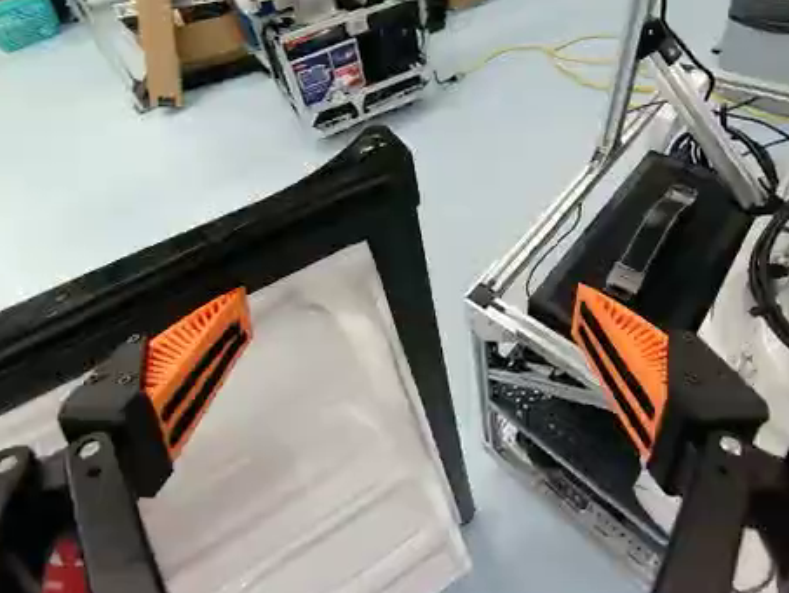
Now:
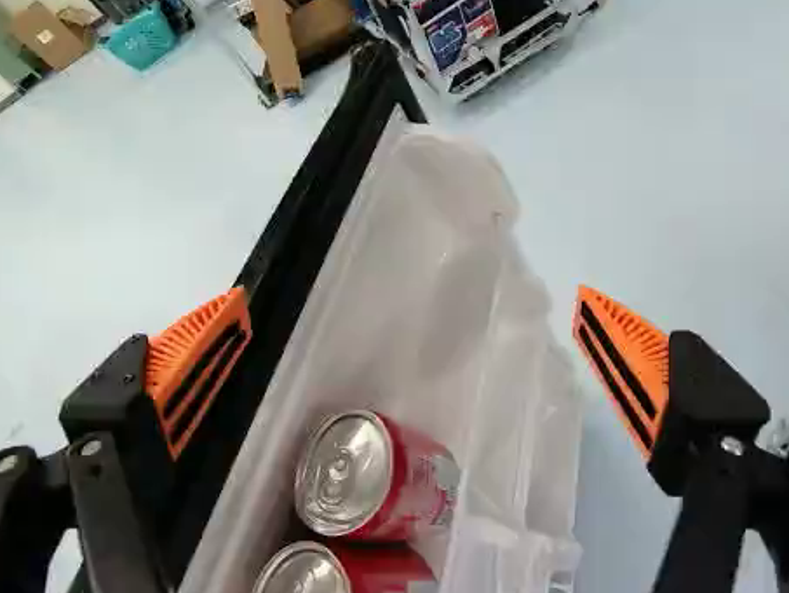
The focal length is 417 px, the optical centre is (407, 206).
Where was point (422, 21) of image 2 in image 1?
[291, 58]
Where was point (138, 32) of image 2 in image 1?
[14, 12]
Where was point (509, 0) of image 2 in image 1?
[377, 58]
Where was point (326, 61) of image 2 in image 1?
[213, 80]
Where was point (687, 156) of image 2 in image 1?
[491, 209]
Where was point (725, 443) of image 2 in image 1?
on the gripper
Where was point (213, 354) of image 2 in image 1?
on the gripper
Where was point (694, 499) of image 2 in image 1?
on the gripper
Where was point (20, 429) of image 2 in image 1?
out of view
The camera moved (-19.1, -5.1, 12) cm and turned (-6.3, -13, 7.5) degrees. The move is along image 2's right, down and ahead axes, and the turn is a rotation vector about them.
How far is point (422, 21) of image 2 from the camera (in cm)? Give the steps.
Same point in image 1: (291, 58)
Lens distortion: small
With the camera's turn undone = (291, 58) rotated by (6.3, 13, -7.5) degrees = (364, 22)
Shift in x = 364 − 422 = -58 px
Pixels from centre = 364 − 407 = -43 px
Depth = (focal length × move right − pixels from centre × move ahead) / shift = (417 × (-19.1) − (-43) × 12) / (-58) = (-7964.7 − (-516)) / (-58) = -7448.7 / (-58) = 128.4 cm
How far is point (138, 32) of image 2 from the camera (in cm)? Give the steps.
Same point in image 1: (14, 12)
Lens distortion: too large to triangulate
Estimated depth ≈ 348.3 cm
